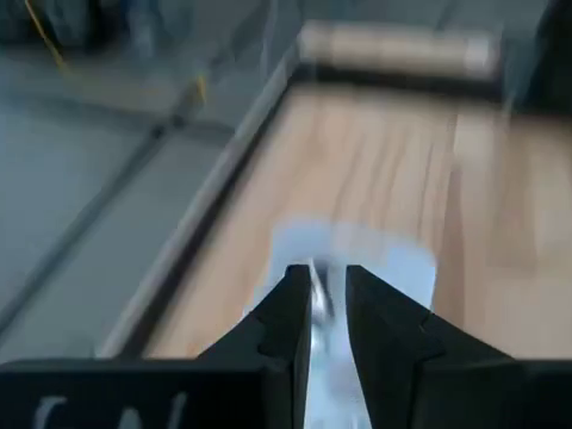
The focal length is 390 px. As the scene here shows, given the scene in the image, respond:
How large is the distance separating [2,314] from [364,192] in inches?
63.68

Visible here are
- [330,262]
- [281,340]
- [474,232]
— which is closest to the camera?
[281,340]

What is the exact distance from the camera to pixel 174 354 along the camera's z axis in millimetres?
358

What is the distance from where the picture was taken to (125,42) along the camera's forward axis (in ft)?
9.207

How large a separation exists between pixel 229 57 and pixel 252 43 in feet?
0.690

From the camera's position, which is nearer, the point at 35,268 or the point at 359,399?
the point at 359,399

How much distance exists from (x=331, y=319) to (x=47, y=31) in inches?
125.92

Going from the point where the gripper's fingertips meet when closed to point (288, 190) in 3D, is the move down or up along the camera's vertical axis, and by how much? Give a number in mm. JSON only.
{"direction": "up", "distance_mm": 50}

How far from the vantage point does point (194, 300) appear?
39.1 cm

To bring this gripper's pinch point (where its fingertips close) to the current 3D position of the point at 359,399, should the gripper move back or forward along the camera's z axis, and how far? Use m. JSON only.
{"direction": "forward", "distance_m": 0.203}

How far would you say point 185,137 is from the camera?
2.048 metres

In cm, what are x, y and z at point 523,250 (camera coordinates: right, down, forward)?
(24.2, 3.7, 38.5)

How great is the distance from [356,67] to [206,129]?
1577 mm

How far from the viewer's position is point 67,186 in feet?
6.252

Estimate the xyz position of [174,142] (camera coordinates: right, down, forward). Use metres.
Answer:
(-0.580, -0.376, 2.028)

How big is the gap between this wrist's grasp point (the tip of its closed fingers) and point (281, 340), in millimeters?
46

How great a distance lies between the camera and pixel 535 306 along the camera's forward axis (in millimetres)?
347

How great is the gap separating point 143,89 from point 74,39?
785 millimetres

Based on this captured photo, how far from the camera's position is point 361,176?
1.554 ft

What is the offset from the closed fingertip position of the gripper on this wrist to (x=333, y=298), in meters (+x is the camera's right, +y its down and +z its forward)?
(0.033, 0.061, 0.263)

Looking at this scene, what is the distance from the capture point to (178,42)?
8.932 feet

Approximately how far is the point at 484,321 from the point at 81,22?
3146mm

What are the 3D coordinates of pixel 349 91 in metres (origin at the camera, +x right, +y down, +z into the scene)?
(0.098, -0.189, 0.589)

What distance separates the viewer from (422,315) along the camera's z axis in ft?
0.240

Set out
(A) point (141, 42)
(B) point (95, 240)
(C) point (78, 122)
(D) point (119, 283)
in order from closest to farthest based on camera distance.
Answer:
(D) point (119, 283), (B) point (95, 240), (C) point (78, 122), (A) point (141, 42)

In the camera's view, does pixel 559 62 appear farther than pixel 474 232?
Yes

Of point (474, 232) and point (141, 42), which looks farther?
point (141, 42)
